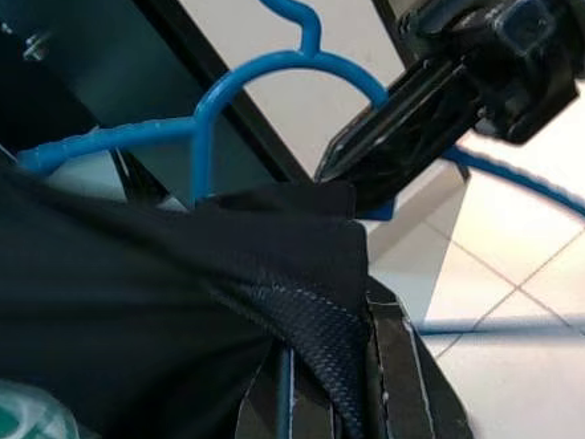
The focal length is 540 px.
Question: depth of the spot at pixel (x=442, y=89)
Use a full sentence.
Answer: The spot at pixel (x=442, y=89) has a depth from the camera of 18.0 centimetres.

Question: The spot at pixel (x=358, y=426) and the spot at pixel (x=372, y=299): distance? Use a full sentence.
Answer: The Euclidean distance from the spot at pixel (x=358, y=426) to the spot at pixel (x=372, y=299) measures 2.2 centimetres.

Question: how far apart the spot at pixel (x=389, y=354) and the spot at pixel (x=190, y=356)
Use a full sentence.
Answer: A straight line from the spot at pixel (x=389, y=354) to the spot at pixel (x=190, y=356) would be 6.1 centimetres long.

